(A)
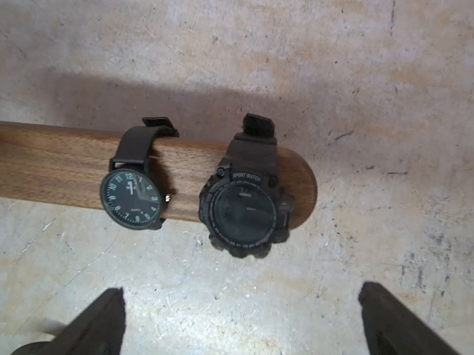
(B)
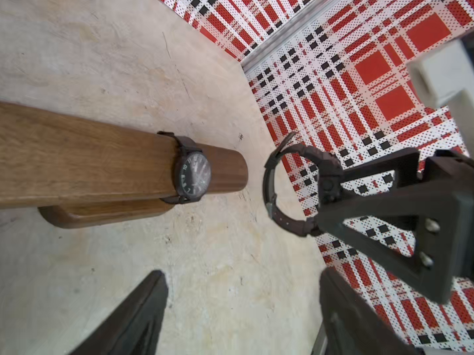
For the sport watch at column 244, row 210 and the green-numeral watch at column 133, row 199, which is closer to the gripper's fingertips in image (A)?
the sport watch

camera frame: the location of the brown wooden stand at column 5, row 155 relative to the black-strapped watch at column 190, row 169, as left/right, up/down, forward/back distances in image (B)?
6.6 cm left / 1.2 cm up / 9.0 cm back

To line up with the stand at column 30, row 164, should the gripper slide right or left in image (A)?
left

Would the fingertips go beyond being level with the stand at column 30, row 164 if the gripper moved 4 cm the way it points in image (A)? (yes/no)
no

